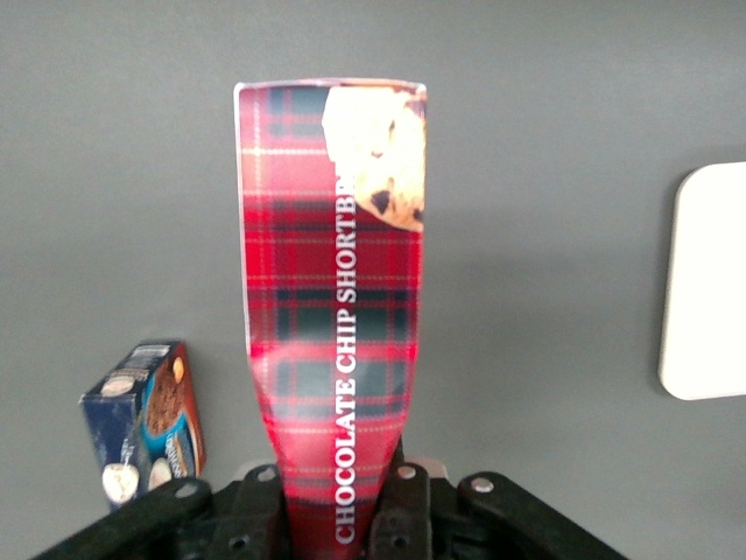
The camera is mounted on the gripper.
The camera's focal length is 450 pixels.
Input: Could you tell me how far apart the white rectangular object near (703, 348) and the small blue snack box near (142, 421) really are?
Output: roughly 59.7 cm
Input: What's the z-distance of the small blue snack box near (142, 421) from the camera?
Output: roughly 38.9 cm
